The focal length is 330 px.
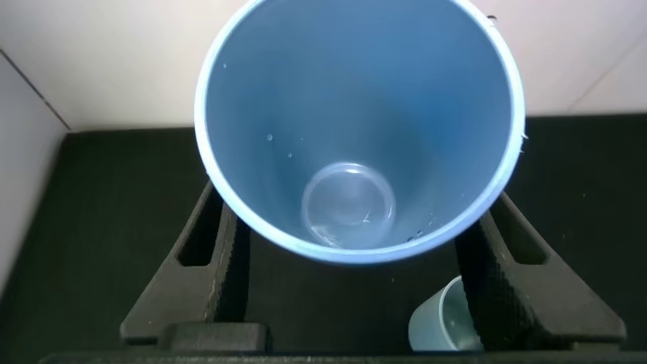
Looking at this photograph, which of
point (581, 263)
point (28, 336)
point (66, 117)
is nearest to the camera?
point (28, 336)

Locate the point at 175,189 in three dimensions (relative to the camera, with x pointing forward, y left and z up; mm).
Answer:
(420, 183, -11)

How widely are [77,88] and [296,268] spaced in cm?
38.6

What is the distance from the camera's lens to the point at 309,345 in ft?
1.058

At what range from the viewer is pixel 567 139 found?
0.485 m

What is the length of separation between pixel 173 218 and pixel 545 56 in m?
0.524

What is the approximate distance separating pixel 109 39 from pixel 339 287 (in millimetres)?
404

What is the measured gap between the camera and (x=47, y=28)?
15.13 inches

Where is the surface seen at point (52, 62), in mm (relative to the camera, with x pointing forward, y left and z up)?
(413, 339, 152)

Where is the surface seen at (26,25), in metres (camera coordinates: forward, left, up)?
(0.381, 0.342, 0.183)

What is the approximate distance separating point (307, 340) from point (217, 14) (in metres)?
0.370

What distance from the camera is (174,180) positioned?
0.428 meters

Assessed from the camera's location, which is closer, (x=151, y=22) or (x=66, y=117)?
(x=151, y=22)

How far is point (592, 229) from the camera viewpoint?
400 mm

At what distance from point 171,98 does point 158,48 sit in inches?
2.84

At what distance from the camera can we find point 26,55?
1.331ft

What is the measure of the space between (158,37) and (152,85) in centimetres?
7.1

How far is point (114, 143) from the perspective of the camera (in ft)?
1.511

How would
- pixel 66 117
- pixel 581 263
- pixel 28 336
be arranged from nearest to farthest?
pixel 28 336 < pixel 581 263 < pixel 66 117

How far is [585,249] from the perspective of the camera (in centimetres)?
38.4

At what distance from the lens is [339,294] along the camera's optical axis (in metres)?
0.352

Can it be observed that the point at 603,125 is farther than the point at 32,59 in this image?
Yes

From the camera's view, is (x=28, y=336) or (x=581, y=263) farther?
(x=581, y=263)
